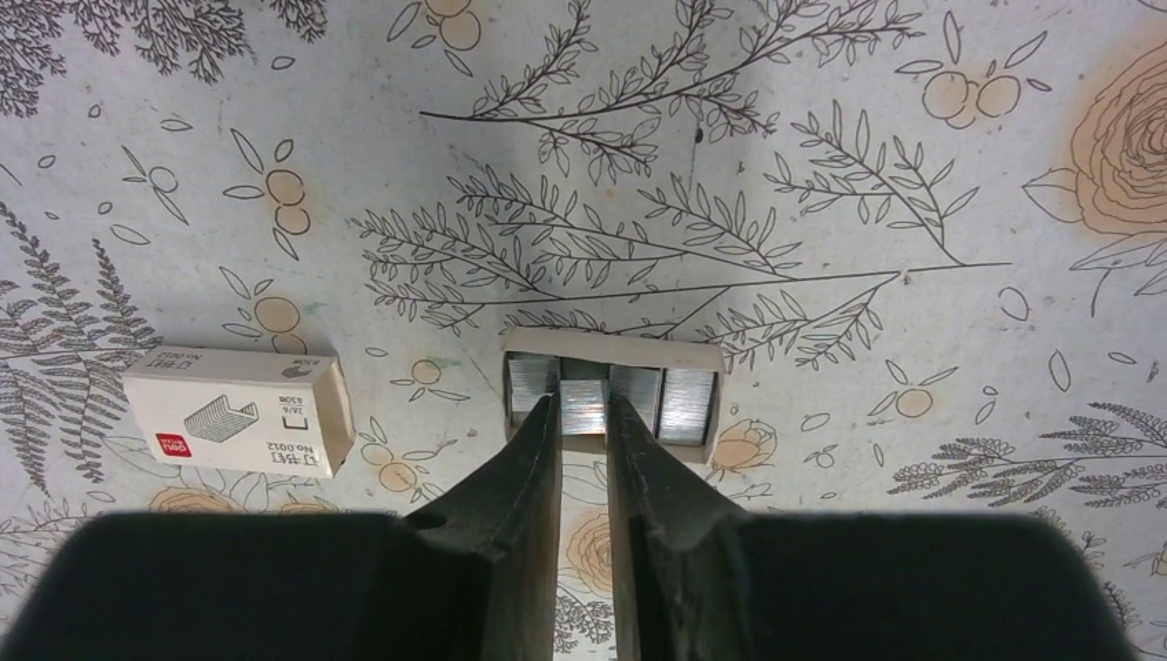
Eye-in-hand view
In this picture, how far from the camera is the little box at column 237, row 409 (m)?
I'd say 0.158m.

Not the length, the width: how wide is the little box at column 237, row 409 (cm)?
It measures about 3.4cm.

